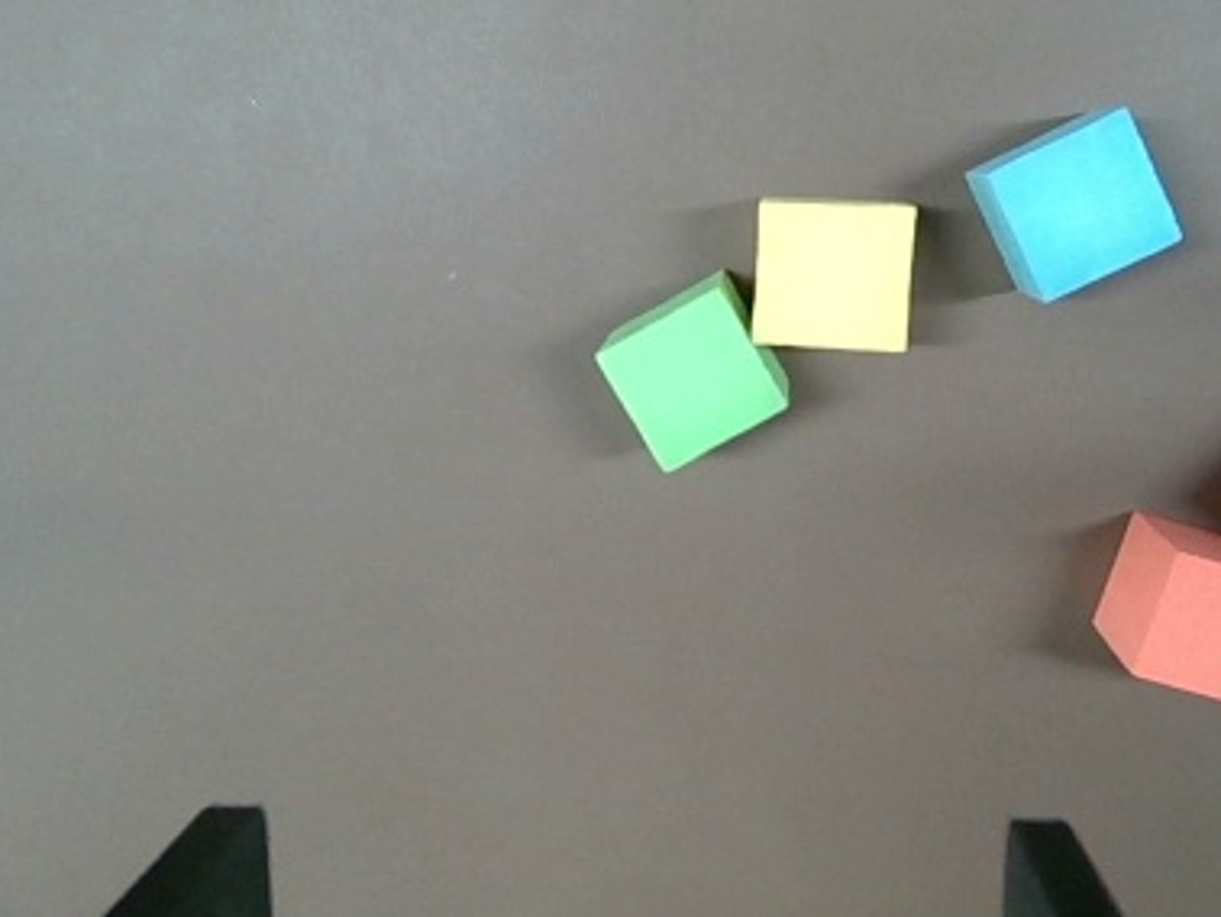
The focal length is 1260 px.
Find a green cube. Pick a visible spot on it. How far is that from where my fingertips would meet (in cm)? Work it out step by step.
Where the fingertips would meet: pixel (639, 884), depth ≈ 16.4 cm
Green cube: pixel (692, 366), depth ≈ 52.6 cm
Forward = object depth − fingertip depth = 52.6 − 16.4 = 36.2 cm
Right of the fingertips ≈ 0.0 cm
Down from the fingertips ≈ -8.1 cm
Distance = √(forward² + right² + down²) = √(36.2² + 0.0² + (-8.1)²) = 37.1 cm
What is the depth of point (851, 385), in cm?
58.5
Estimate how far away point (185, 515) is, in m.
0.61
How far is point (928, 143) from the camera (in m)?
0.56
